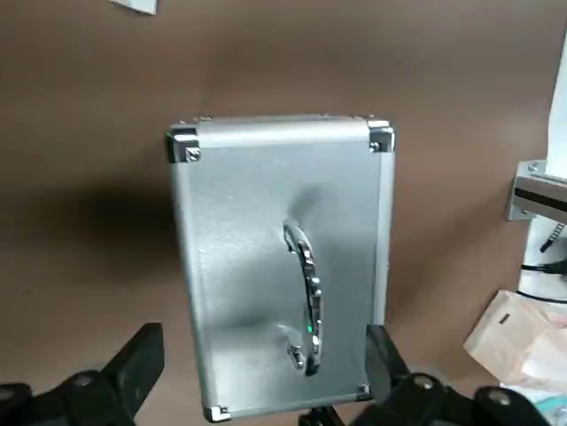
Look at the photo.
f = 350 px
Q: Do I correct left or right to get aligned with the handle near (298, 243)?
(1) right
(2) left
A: 1
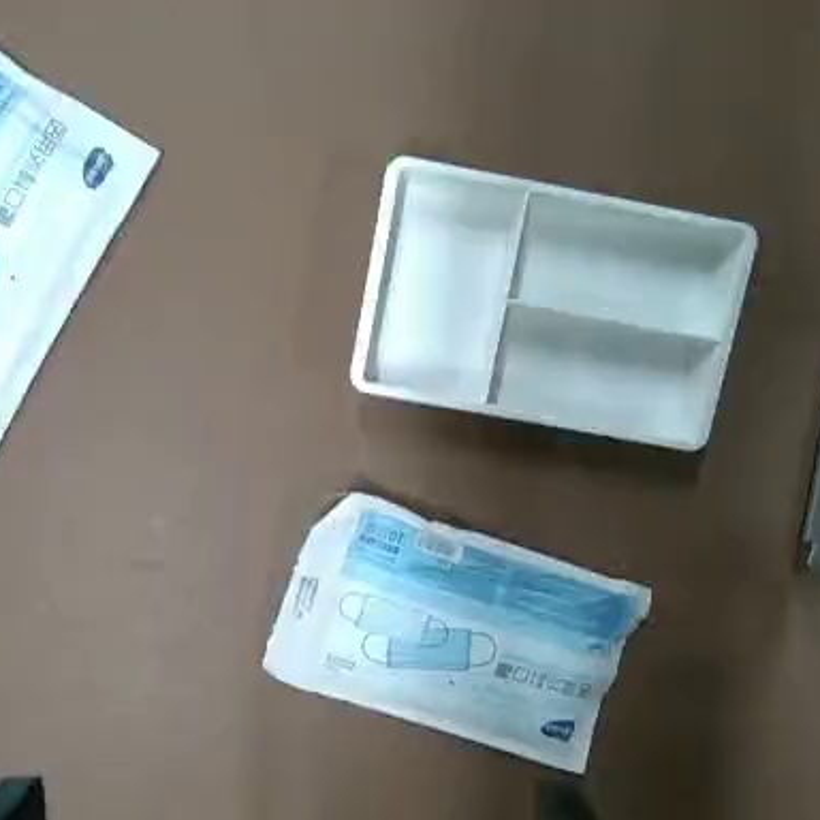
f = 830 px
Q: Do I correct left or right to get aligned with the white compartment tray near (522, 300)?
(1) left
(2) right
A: 2
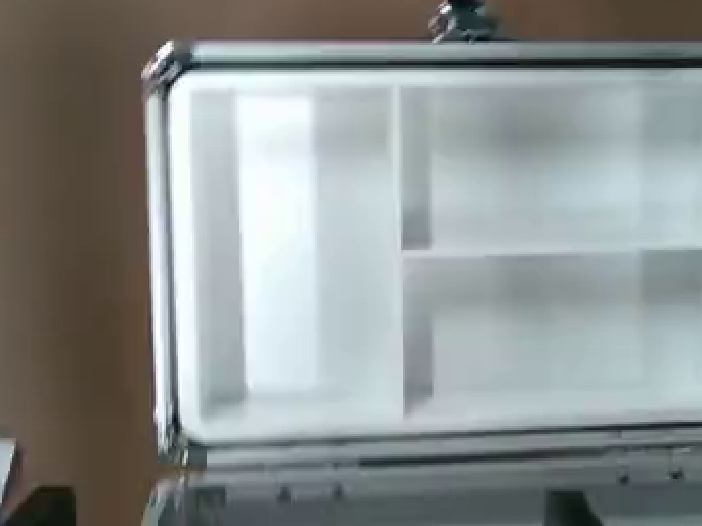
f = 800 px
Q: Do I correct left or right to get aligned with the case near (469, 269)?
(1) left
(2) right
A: 2
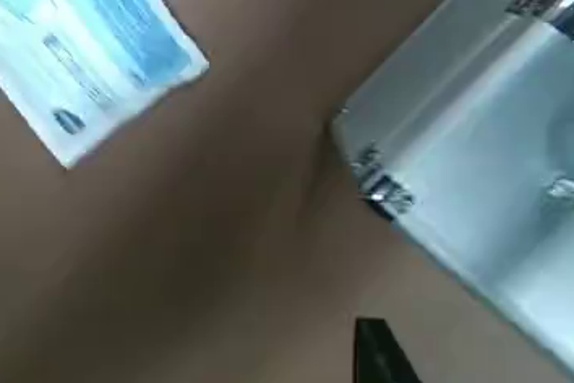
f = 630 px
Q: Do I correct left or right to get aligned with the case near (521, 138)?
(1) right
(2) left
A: 1
